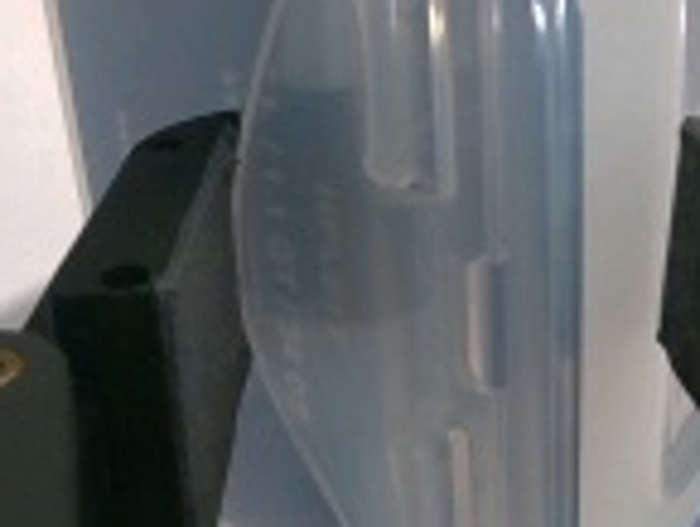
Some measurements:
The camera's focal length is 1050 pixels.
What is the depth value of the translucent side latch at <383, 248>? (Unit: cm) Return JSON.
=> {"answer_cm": 11.0}
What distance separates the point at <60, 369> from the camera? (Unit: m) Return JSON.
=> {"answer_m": 0.075}
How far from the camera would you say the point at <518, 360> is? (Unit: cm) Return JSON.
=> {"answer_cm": 10.8}
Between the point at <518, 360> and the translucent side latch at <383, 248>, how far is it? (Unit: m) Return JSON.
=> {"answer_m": 0.018}
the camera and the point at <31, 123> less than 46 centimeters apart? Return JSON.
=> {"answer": true}
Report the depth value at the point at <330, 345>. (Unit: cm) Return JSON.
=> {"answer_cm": 12.3}
